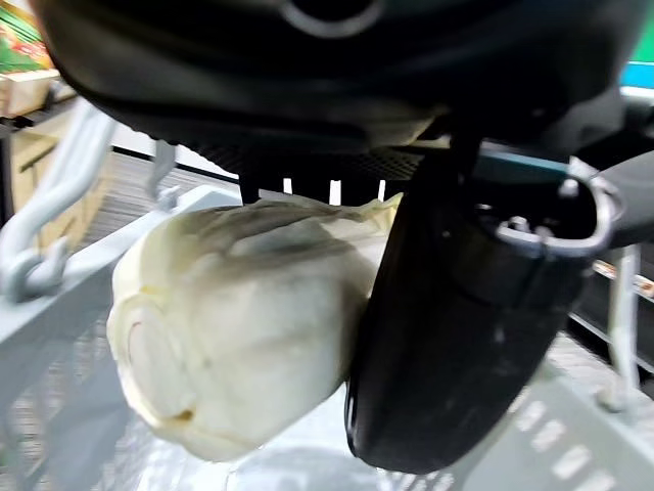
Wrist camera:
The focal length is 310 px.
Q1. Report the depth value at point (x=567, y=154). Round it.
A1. 0.06 m.

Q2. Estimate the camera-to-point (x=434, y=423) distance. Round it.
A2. 0.07 m.

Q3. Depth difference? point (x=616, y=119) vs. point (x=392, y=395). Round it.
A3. 0.10 m.

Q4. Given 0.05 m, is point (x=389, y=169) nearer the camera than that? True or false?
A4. False.

